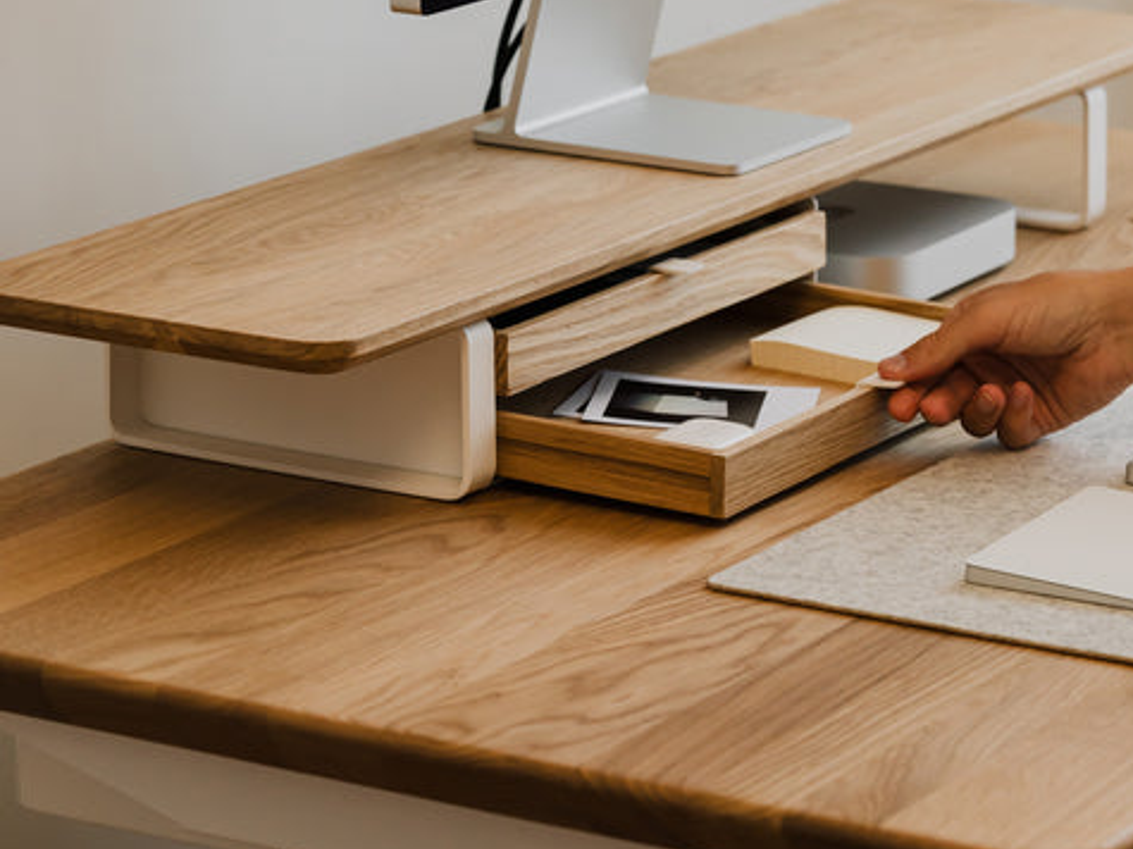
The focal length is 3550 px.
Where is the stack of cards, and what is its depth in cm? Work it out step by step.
Pixel: (685, 406)
Endpoints: (564, 401), (812, 406)
Span in pixels = sqrt((812 - 564)^2 + (406 - 401)^2) = 248 px
Actual span: about 13.8 cm
Distance from the camera = focal length * actual span / span in pixels = 3550 * 13.8 / 248 = 197.5 cm
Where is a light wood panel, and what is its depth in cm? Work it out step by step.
Pixel: (657, 301)
Endpoints: (497, 366), (826, 232)
Span in pixels = sqrt((826 - 497)^2 + (366 - 232)^2) = 355 px
Actual span: about 20.0 cm
Distance from the camera = focal length * actual span / span in pixels = 3550 * 20.0 / 355 = 200.0 cm
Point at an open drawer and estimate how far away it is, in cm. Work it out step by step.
Pixel: (692, 463)
Endpoints: (497, 468), (940, 315)
Span in pixels = sqrt((940 - 497)^2 + (468 - 315)^2) = 469 px
Actual span: about 25.3 cm
Distance from the camera = focal length * actual span / span in pixels = 3550 * 25.3 / 469 = 191.5 cm
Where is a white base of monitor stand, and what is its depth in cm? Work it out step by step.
Pixel: (325, 413)
Endpoints: (115, 404), (492, 423)
Span in pixels = sqrt((492 - 115)^2 + (423 - 404)^2) = 377 px
Actual span: about 20.7 cm
Distance from the camera = focal length * actual span / span in pixels = 3550 * 20.7 / 377 = 194.9 cm
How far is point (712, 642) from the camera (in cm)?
173.7
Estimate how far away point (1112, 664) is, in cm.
170.3
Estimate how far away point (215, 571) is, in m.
1.832
